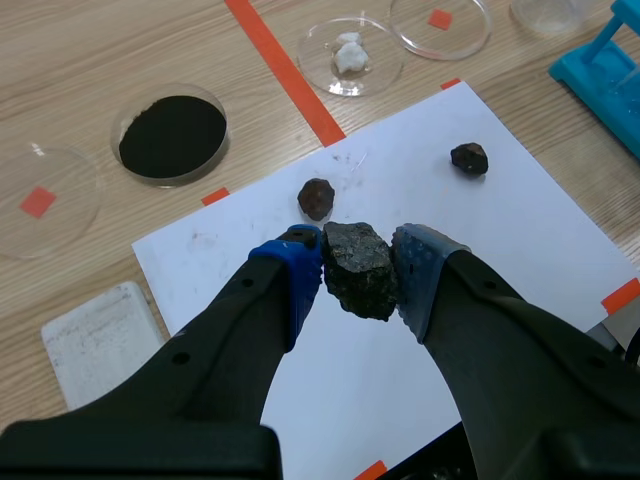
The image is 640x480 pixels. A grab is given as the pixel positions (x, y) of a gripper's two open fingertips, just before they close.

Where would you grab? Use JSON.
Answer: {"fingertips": [[438, 180], [491, 143]]}

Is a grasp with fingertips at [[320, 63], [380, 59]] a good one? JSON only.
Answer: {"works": true}

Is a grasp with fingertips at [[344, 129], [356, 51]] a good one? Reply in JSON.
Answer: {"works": false, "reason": "finger_hits_object"}

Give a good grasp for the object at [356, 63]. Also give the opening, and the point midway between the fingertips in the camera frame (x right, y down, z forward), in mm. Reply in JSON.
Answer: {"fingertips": [[322, 55], [380, 60]], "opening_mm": 49, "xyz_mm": [23, -161, 332]}

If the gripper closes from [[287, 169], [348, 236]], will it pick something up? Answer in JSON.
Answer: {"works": true}

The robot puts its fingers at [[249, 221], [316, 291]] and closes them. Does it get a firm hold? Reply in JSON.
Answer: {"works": false, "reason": "misses"}

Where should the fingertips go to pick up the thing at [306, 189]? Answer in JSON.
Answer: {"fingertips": [[282, 202], [349, 202]]}

